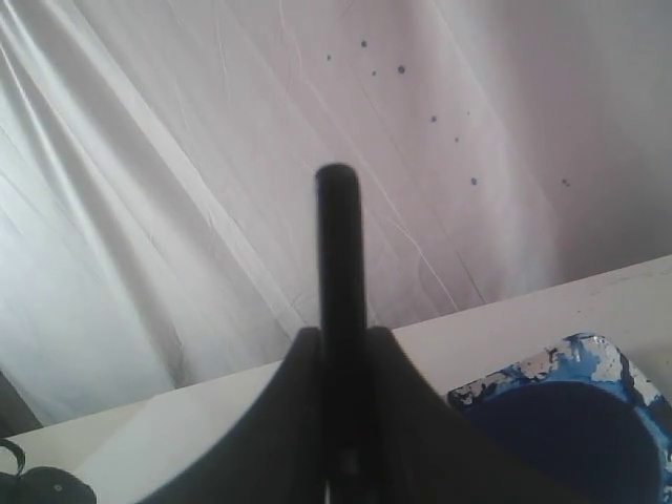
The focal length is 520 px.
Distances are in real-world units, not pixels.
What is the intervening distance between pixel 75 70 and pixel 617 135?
95.6 centimetres

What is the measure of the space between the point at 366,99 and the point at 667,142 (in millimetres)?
381

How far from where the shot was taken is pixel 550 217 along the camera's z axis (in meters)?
0.692

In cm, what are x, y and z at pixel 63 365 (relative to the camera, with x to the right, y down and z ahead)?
(-85.6, 43.0, 164.9)

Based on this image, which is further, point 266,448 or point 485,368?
point 485,368

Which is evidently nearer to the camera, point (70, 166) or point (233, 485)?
point (233, 485)

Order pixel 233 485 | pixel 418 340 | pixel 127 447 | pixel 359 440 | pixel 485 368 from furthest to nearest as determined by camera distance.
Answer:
pixel 127 447
pixel 418 340
pixel 485 368
pixel 359 440
pixel 233 485

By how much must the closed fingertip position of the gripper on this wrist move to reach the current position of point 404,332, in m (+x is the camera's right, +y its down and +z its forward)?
(0.102, 0.119, 0.648)

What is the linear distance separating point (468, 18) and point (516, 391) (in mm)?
443

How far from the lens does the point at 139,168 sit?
1054 millimetres

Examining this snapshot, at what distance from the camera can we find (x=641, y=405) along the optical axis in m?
0.385

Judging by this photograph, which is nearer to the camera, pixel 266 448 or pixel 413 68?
pixel 266 448

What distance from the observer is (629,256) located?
0.668m

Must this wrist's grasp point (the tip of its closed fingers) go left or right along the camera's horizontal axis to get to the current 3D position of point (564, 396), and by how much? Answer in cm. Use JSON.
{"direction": "right", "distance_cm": 19.5}

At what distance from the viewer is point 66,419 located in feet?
5.987

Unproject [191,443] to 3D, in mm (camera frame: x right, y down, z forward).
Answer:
(-233, 348, 847)

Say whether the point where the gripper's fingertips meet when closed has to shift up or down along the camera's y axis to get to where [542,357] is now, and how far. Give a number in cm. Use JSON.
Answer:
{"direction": "down", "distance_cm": 8.6}

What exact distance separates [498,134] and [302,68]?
1.003ft

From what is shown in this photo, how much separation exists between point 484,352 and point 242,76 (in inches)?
22.12

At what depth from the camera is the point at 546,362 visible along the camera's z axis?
48.3cm

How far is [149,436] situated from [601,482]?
87.1 cm

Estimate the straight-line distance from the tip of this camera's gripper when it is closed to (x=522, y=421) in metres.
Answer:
0.390

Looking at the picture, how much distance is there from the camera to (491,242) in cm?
75.7

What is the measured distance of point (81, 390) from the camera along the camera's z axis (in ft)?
5.445

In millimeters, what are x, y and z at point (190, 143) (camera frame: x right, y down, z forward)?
(-266, -159, 956)

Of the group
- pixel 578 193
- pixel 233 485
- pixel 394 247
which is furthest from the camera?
pixel 394 247

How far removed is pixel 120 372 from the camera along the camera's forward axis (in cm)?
148.2
